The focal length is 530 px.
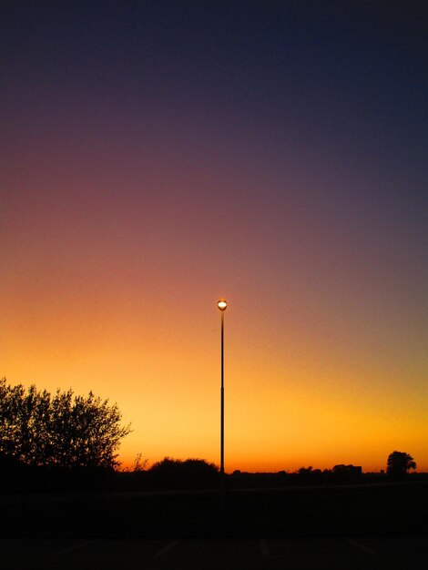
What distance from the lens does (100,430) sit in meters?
45.6

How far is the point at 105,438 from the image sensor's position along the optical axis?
148ft

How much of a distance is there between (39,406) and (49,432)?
2.54m

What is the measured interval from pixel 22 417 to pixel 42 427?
6.55ft

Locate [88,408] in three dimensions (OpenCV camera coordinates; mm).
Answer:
(-10818, 10661, 46062)

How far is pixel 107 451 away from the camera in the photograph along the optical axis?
44781 millimetres

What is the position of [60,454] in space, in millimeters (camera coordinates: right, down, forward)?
(-12664, 14017, 44000)

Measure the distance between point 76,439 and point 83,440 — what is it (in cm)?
55

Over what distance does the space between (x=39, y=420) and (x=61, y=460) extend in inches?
167

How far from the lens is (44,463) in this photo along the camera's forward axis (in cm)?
4362

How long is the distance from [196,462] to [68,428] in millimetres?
18964

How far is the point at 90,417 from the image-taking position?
45625 mm

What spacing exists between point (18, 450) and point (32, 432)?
5.94 ft

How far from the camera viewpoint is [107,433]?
45.5 m

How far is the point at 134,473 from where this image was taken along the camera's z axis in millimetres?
46438

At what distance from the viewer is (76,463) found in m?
43.6

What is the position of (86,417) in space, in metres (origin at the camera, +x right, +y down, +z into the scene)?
(-10.86, 11.33, 45.59)

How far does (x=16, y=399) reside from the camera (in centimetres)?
4634
